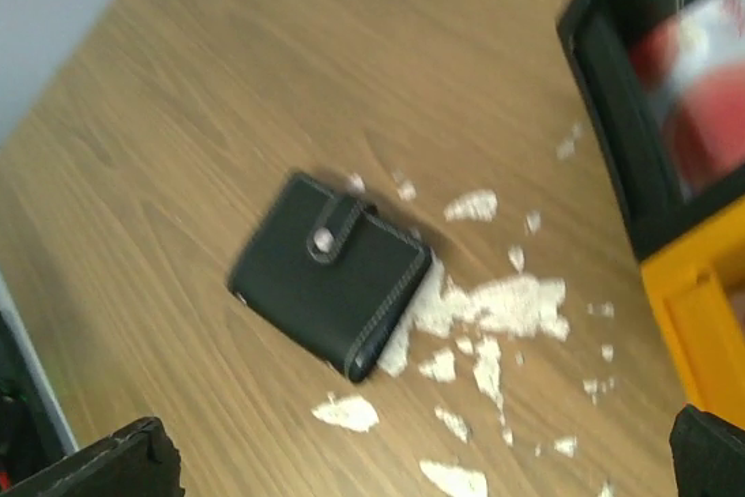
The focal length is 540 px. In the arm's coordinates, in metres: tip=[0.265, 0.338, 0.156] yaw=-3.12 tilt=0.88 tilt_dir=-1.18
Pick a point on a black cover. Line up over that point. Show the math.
Black cover: pixel (337, 287)
Where the gripper would land: (564, 446)
Offset right in the image: about -0.099 m
Offset up in the image: about 0.074 m
Image right, in the arm's axes = (cos(yaw), sin(yaw)) = (cos(-3.12), sin(-3.12)) = (-1.000, -0.022)
Image up, in the arm's axes = (-sin(yaw), cos(yaw)) = (0.022, -1.000)
Move = offset right * image right + offset up * image up = -0.099 * (-1.000, -0.022) + 0.074 * (0.022, -1.000) = (0.101, -0.072) m
New position = tip + move = (0.265, 0.338) + (0.101, -0.072) = (0.366, 0.266) m
Distance to move = sqrt(0.101^2 + (-0.072)^2) = 0.124 m
Lined up before moving (within 0.02 m)? 0.124 >= 0.02, so no
